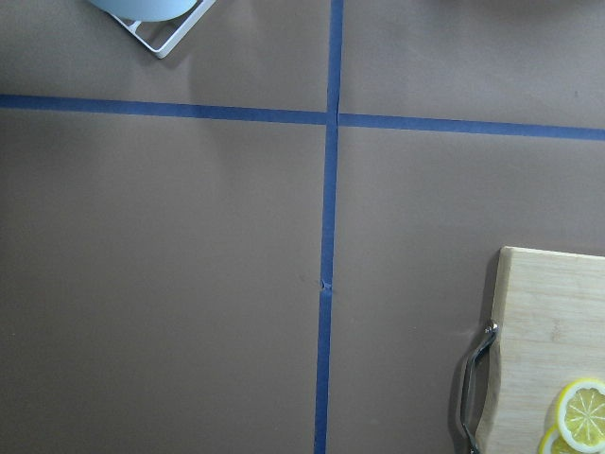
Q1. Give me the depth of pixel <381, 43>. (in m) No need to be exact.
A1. About 0.35 meters.

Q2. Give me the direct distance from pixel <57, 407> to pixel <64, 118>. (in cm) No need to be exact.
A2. About 22 centimeters.

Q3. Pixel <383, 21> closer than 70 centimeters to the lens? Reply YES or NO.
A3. YES.

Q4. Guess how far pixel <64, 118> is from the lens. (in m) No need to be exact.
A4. About 0.33 meters.

